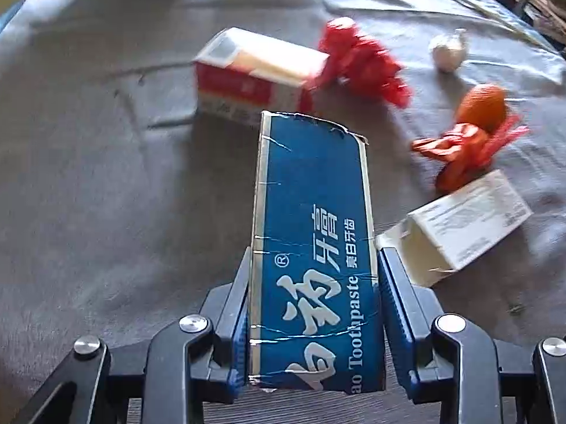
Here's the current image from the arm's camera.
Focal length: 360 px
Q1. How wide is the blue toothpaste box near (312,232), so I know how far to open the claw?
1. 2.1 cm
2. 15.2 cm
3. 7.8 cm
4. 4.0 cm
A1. 4

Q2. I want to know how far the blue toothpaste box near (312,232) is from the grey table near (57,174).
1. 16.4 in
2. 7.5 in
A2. 2

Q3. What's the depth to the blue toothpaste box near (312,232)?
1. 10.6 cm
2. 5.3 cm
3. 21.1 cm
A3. 1

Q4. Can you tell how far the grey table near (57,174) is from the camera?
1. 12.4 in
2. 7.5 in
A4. 2

